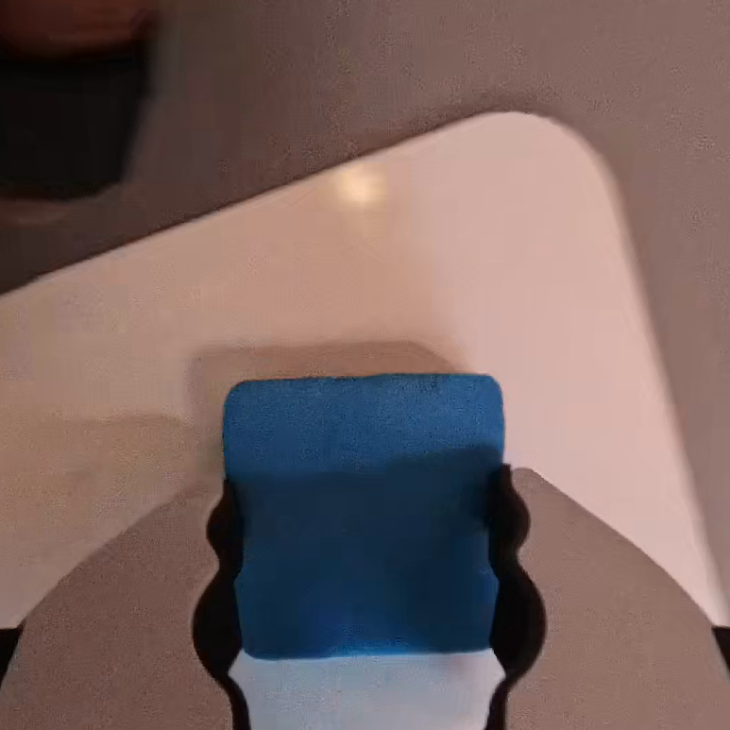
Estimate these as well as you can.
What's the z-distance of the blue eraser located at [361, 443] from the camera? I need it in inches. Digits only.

5.2

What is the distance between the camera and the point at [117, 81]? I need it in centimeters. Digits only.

10.3

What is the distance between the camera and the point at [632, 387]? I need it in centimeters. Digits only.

15.5

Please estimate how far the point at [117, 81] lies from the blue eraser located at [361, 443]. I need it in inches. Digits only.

2.5

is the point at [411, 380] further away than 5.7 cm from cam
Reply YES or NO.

YES.

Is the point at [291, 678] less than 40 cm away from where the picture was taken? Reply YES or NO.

YES.

